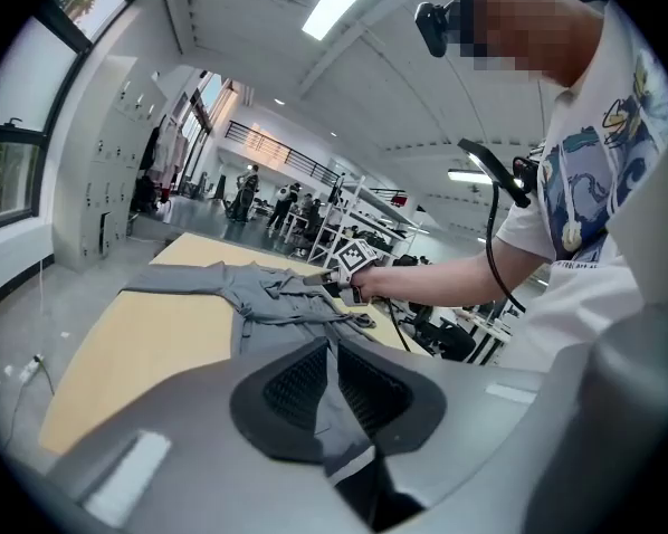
### Please tell me the depth of the spot at (365, 117) as seen from the camera.
About 6.9 feet from the camera.

### How far off is the spot at (314, 315) from whoever took this picture?
Maybe 1.8 feet.

### Tell me if the spot at (352, 209) is nearer to the camera than 4 feet.
no

### Work out which of the spot at (320, 268) and the spot at (406, 258) is closer to the camera.
It's the spot at (320, 268).

### Can you tell how far the spot at (433, 294) is from the camera?
1.1 feet.

### How far apart are the spot at (406, 258) and the spot at (352, 209) in real space, point to point?
4.4 feet

